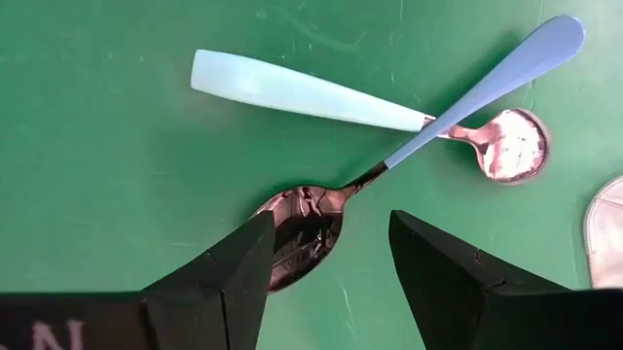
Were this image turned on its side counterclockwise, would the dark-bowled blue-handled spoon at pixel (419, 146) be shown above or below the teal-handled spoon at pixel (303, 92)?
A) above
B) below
A
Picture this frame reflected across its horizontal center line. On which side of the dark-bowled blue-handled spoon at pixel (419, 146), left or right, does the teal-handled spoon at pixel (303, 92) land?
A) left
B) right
A
